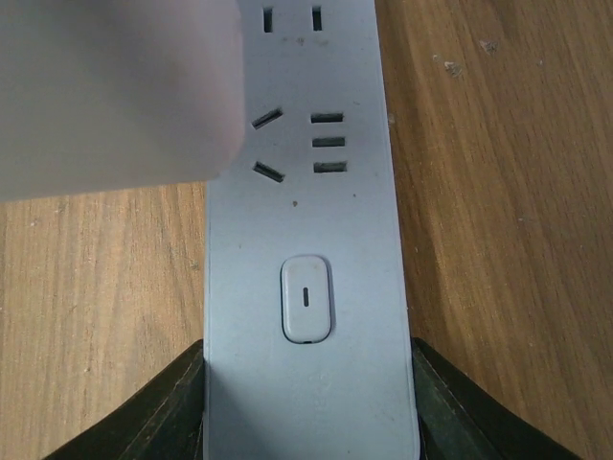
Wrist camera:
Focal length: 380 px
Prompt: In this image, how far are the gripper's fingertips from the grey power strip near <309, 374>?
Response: Around 18 millimeters

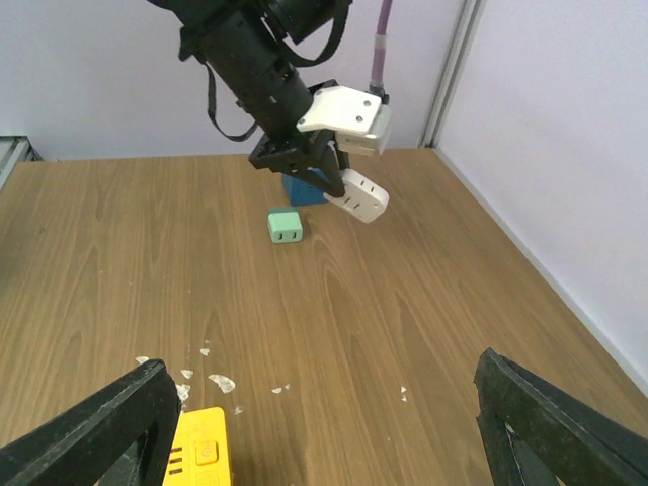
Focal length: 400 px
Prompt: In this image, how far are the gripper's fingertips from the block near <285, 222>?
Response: Around 430 millimeters

